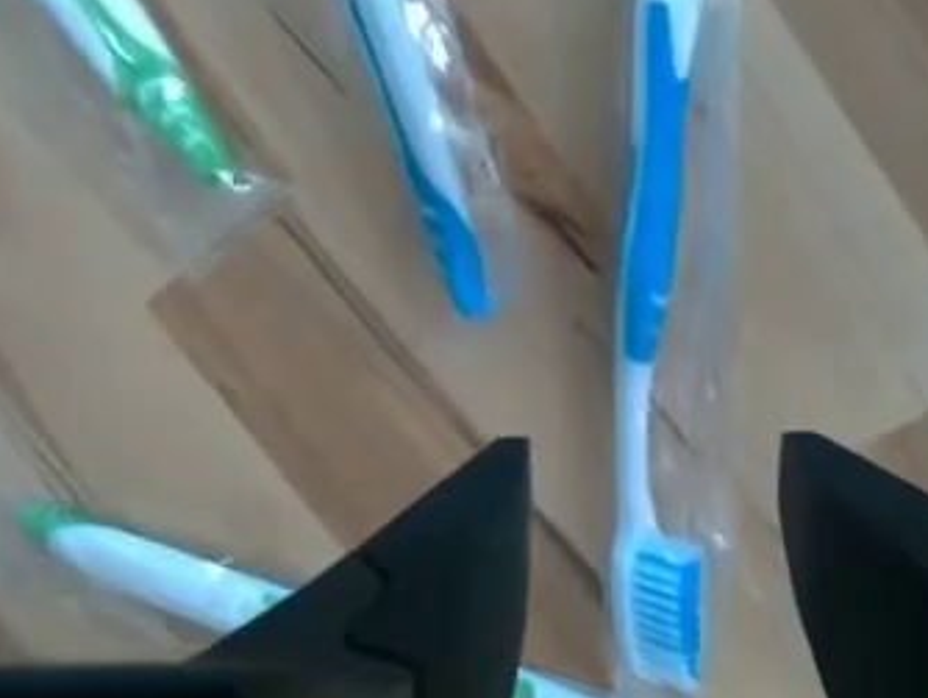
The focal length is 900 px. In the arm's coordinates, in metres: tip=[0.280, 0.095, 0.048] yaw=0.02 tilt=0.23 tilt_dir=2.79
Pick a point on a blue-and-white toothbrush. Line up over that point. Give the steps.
Blue-and-white toothbrush: pixel (648, 312)
Going straight down, the gripper lands at: (712, 330)
Error right in the image ≈ -0.011 m
Error up in the image ≈ 0.004 m
Image right, in the arm's axes = (cos(yaw), sin(yaw)) = (cos(0.02), sin(0.02)) = (1.000, 0.020)
Image up, in the arm's axes = (-sin(yaw), cos(yaw)) = (-0.020, 1.000)
Move = error right * image right + error up * image up = -0.011 * (1.000, 0.020) + 0.004 * (-0.020, 1.000) = (-0.011, 0.004) m
New position = tip + move = (0.280, 0.095) + (-0.011, 0.004) = (0.269, 0.099) m
Length of the move = sqrt((-0.011)^2 + 0.004^2) = 0.012 m
Already lined up (within 0.02 m)? 0.012 < 0.02, so yes
